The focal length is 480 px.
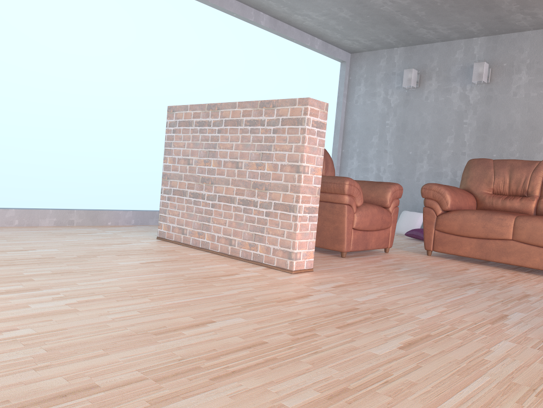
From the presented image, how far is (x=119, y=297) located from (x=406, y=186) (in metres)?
5.00

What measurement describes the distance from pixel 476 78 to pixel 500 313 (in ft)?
13.1

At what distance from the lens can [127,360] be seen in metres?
1.38

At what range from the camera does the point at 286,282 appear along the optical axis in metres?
2.66

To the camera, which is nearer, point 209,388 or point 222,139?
point 209,388

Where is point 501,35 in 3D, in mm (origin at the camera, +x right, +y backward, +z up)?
(2671, -5609, 1952)

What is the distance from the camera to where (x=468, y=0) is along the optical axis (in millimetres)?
4731

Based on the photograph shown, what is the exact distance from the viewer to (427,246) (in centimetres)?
433

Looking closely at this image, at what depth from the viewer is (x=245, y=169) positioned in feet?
10.5

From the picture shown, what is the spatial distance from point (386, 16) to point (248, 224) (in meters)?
3.43

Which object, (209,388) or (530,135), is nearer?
(209,388)

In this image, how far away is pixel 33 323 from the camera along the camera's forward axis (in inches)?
63.6

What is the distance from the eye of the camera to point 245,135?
320 centimetres

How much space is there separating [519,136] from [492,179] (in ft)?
3.88

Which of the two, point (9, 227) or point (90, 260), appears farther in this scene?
point (9, 227)

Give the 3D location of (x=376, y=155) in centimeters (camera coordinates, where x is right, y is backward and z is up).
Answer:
(145, -667, 67)

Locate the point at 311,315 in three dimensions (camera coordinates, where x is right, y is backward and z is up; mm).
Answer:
(171, -2032, -468)

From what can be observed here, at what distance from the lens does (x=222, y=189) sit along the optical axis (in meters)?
3.34

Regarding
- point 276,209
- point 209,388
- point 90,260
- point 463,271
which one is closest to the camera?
point 209,388

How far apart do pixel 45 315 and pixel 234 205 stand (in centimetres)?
169

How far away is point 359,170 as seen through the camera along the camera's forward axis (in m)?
6.83

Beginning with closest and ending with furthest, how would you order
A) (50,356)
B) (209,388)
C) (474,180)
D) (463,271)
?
(209,388), (50,356), (463,271), (474,180)

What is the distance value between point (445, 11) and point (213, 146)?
3.20 meters
